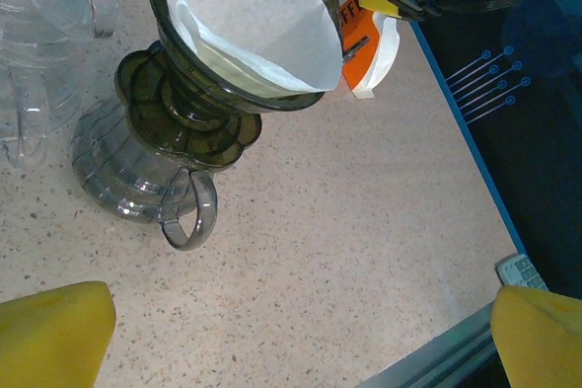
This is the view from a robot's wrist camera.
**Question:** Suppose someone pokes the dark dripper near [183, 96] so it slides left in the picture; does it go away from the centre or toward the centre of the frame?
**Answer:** away from the centre

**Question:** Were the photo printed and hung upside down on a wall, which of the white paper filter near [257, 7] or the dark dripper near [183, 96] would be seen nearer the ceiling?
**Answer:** the dark dripper

